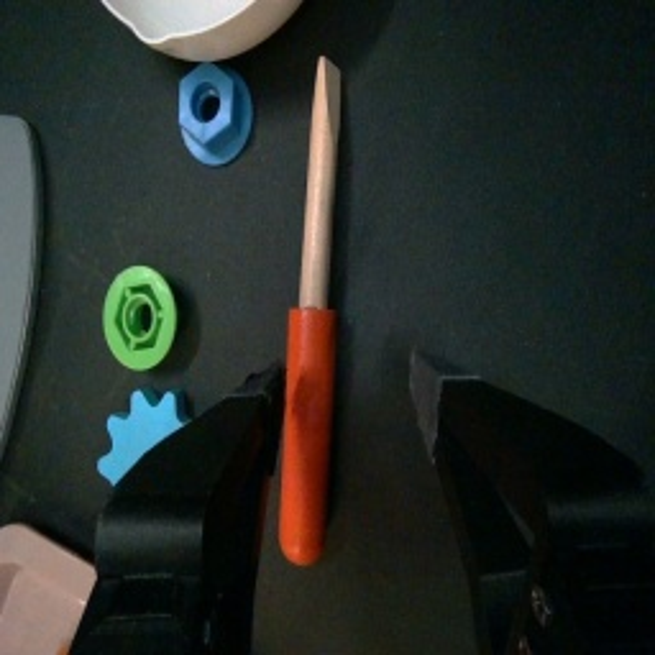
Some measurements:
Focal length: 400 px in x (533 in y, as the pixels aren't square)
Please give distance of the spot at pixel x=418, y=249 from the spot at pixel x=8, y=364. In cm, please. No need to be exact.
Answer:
Approximately 20 cm.
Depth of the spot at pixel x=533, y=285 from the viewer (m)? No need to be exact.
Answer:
Approximately 0.16 m.
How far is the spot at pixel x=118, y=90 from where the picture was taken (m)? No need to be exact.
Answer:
Approximately 0.19 m.
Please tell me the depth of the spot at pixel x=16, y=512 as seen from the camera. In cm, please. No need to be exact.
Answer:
Approximately 20 cm.
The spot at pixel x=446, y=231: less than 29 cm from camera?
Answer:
Yes.
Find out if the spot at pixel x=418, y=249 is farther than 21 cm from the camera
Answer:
No.
